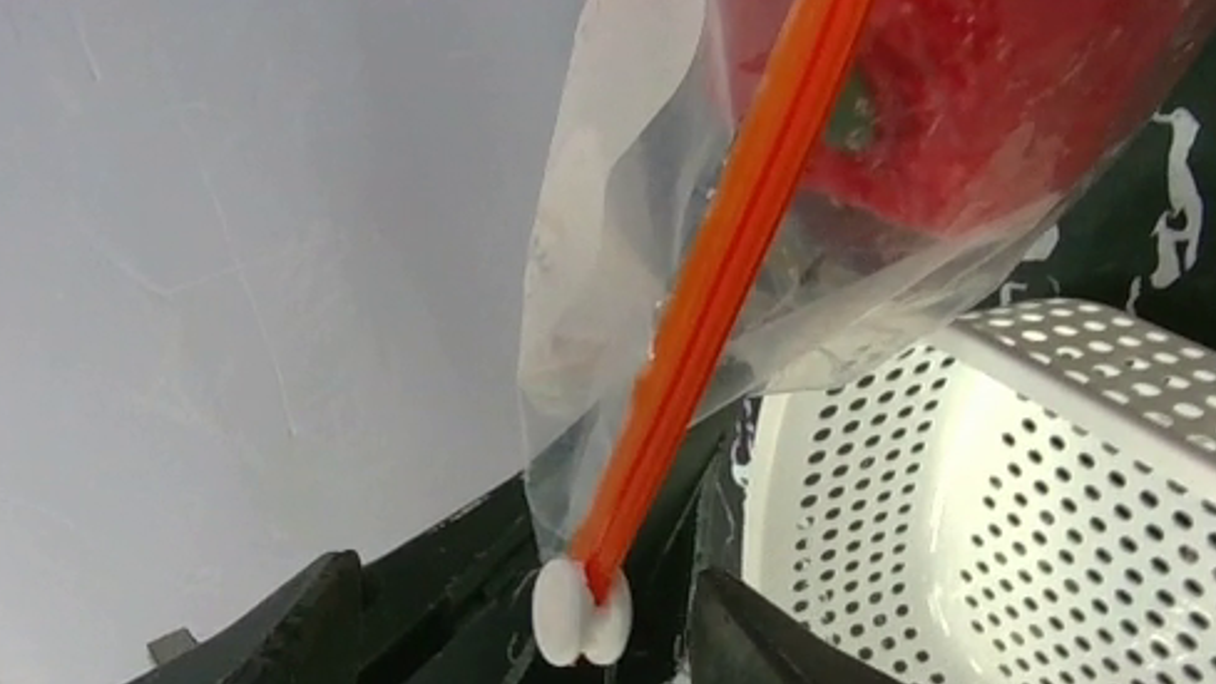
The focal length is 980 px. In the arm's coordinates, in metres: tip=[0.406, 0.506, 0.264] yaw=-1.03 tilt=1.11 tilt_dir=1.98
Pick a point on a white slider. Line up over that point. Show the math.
White slider: pixel (578, 615)
Spot straight below the gripper: right of the picture
Gap right in the picture ≈ -0.004 m
Gap up in the picture ≈ -0.018 m
Picture right, in the arm's axes = (cos(yaw), sin(yaw)) = (cos(-1.03), sin(-1.03)) = (0.515, -0.857)
Picture up, in the arm's axes = (-sin(yaw), cos(yaw)) = (0.857, 0.515)
Move = gap right × picture right + gap up × picture up = -0.004 × (0.515, -0.857) + (-0.018) × (0.857, 0.515) = (-0.017, -0.006) m
New position = tip + move = (0.406, 0.506) + (-0.017, -0.006) = (0.389, 0.500) m
Distance to move = √((-0.017)² + (-0.006)²) = 0.018 m
Already lined up (within 0.02 m)? 0.018 < 0.02, so yes
